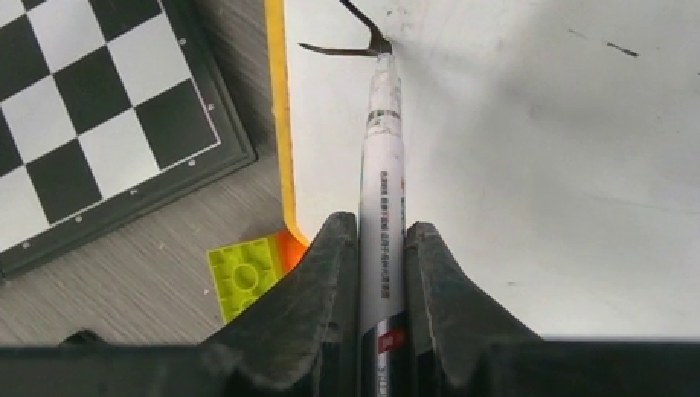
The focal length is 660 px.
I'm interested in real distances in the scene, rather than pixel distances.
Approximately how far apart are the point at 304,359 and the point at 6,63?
340 millimetres

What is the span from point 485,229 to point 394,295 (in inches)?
4.60

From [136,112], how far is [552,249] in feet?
0.72

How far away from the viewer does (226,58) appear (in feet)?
1.12

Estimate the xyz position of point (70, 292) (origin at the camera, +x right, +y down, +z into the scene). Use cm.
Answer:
(-15.4, 5.1, 38.0)

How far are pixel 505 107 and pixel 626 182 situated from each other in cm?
3.9

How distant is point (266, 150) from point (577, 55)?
214mm

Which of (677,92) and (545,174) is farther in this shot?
(545,174)

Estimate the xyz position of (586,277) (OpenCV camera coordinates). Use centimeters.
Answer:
(8.1, 2.7, 22.2)

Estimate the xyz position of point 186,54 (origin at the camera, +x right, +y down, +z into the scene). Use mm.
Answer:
(-79, -71, 326)

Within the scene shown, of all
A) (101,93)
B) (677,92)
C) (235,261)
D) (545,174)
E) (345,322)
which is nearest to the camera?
(345,322)

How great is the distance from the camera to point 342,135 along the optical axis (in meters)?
0.22

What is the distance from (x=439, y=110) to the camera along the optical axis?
190 mm

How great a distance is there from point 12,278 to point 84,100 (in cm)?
10.7

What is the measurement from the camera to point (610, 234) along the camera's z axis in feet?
0.65

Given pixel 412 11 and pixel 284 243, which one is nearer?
pixel 412 11

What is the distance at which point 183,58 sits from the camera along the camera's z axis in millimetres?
327

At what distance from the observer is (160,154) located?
0.34 meters

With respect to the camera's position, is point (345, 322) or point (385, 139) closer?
point (345, 322)

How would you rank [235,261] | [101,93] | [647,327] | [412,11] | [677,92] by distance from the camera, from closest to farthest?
[677,92] → [412,11] → [647,327] → [235,261] → [101,93]

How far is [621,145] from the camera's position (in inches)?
6.50

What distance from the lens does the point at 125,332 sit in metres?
0.37

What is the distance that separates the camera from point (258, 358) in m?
0.08
